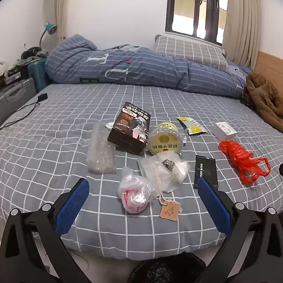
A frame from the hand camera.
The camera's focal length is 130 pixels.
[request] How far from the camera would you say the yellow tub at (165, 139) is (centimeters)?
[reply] 31.5 centimeters
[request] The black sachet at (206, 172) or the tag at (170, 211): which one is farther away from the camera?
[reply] The black sachet
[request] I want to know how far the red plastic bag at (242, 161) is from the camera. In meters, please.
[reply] 0.286 meters
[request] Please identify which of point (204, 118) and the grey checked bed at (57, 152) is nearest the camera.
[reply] The grey checked bed at (57, 152)
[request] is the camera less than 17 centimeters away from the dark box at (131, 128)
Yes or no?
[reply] No
